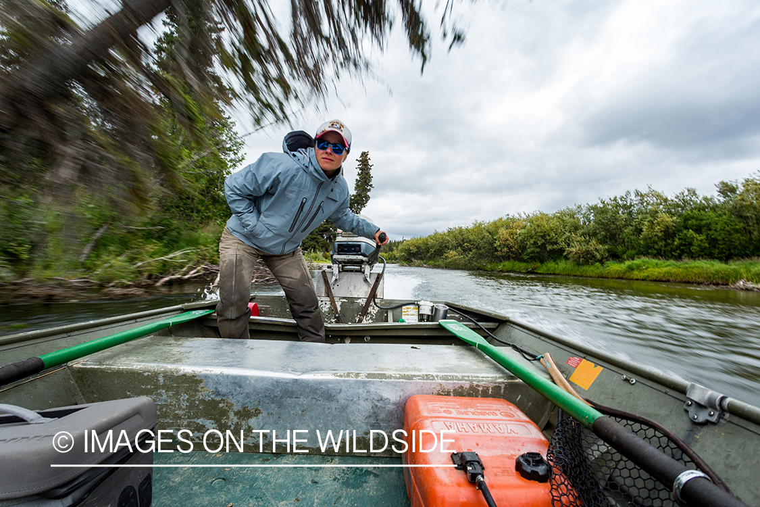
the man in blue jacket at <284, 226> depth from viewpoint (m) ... 1.89
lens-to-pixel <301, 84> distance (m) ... 1.19
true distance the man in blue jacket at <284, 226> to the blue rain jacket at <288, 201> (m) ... 0.13
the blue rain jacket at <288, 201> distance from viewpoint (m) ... 1.86
